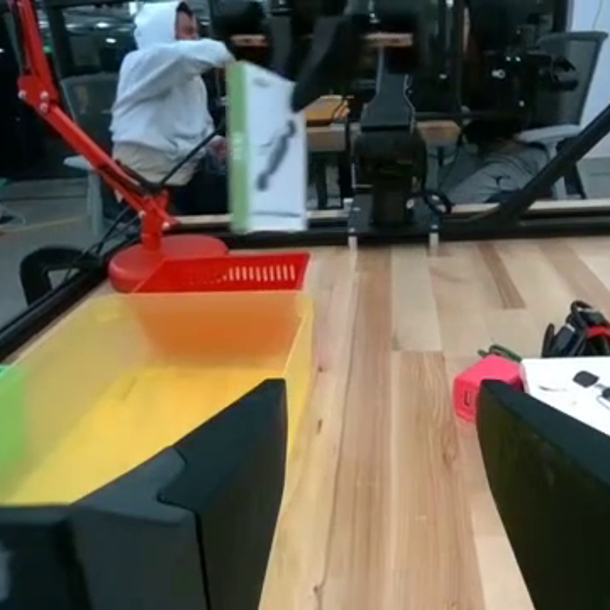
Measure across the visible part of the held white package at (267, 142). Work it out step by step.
Actual size ≈ 11.5 cm
Opposite edges: (267, 70), (267, 229)
Apparent size = 229 − 70 = 159 px
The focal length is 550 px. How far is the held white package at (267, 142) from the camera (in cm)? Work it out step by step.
Distance from the camera = focal length × actual size / apparent size = 550 × 11.5 / 159 = 39.8 cm
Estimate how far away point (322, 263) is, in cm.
69.3
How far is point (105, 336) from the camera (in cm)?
45.1
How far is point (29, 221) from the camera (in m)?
4.235
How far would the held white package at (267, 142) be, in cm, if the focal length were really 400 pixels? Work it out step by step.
Distance from the camera = focal length × actual size / apparent size = 400 × 11.5 / 159 = 28.9 cm
